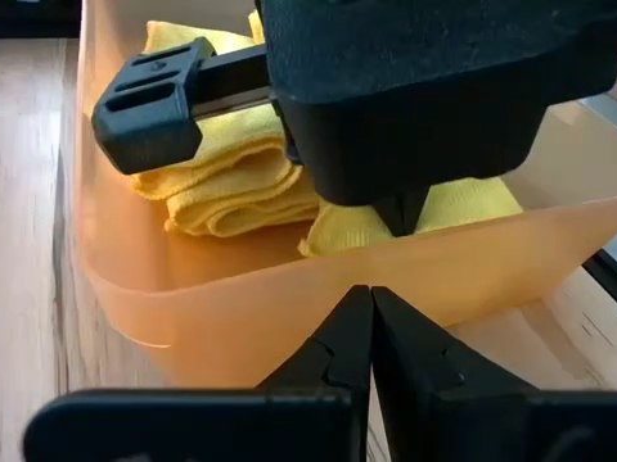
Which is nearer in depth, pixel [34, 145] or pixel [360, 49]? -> Pixel [360, 49]
